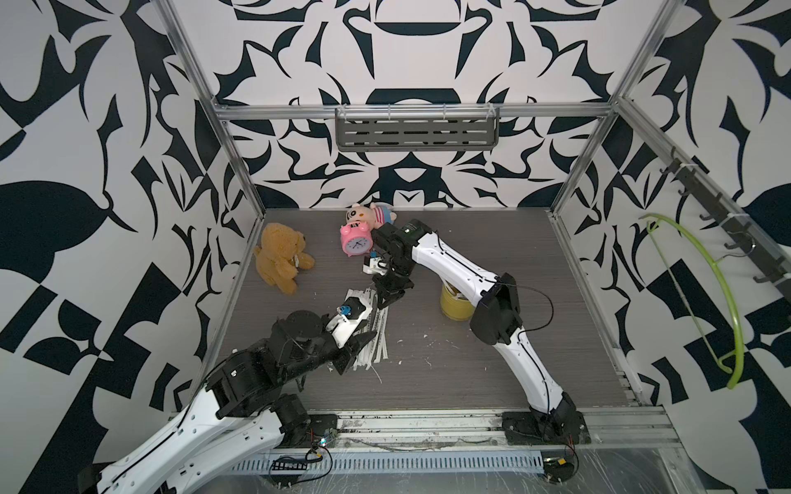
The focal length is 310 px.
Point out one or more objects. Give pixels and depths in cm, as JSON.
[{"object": "white cable duct", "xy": [331, 461], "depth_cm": 69.3}, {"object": "green plastic hanger", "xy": [650, 224], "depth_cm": 80.3}, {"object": "aluminium base rail", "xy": [651, 429], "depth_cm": 77.7}, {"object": "brown teddy bear", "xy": [280, 255], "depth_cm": 88.1}]
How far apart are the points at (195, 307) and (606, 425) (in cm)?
113.3
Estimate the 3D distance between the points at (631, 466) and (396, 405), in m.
0.549
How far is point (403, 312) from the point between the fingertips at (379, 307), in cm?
13.6
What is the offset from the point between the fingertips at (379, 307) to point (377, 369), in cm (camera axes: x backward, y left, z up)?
-0.7, 0.4, -16.9
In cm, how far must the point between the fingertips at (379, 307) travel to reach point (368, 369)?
17.0
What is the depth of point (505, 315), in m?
0.622
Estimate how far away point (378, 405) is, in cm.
79.8
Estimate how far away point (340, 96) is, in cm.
92.4
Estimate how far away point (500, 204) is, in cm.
127.1
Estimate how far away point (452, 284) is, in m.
0.642
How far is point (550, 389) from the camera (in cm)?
65.2
